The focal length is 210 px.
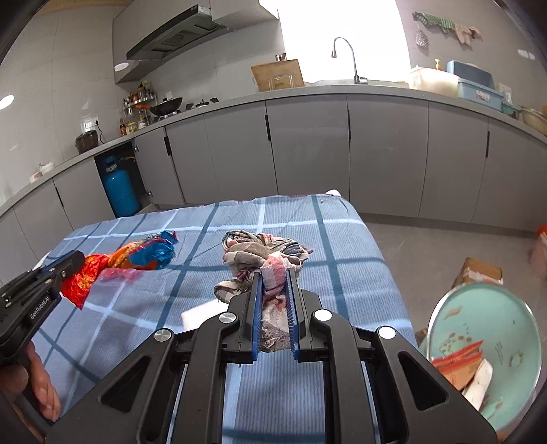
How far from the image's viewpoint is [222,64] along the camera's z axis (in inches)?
54.97

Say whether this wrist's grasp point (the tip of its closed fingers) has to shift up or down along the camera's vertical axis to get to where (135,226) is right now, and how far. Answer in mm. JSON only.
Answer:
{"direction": "up", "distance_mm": 31}

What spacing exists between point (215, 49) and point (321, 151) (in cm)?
139.8

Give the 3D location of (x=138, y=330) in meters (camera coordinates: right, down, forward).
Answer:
(-0.162, 0.132, 0.199)

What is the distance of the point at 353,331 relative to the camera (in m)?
0.064

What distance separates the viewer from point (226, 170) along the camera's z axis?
1307 mm

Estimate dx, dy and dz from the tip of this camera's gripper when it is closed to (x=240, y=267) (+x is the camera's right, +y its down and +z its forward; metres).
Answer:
(-0.020, -0.009, 0.001)

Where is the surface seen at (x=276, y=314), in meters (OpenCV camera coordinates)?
(0.003, 0.047, 0.102)

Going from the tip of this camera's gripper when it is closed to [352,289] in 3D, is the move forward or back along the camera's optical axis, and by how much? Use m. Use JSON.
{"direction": "forward", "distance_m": 0.093}

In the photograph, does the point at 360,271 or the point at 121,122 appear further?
the point at 121,122

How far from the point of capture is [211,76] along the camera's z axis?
1484mm

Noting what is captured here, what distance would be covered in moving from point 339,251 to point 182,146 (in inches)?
54.97

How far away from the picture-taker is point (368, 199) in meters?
1.069

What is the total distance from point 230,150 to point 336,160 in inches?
24.65

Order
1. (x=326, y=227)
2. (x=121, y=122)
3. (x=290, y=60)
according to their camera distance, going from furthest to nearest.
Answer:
(x=121, y=122)
(x=290, y=60)
(x=326, y=227)

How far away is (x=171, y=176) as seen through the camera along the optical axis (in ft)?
4.913

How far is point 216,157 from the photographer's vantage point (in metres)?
1.280

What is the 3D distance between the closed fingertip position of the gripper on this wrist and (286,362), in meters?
0.096

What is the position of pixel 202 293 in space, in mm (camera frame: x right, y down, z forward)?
(-88, 88, 251)

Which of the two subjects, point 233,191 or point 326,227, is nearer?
point 326,227

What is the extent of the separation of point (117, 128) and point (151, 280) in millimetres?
2301

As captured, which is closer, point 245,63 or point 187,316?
point 187,316

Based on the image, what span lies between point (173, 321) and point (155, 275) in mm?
100

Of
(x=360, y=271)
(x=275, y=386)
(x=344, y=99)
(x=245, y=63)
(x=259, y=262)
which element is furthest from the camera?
(x=245, y=63)

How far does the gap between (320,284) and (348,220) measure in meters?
0.153

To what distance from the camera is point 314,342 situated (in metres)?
0.065

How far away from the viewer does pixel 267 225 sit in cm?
36.7
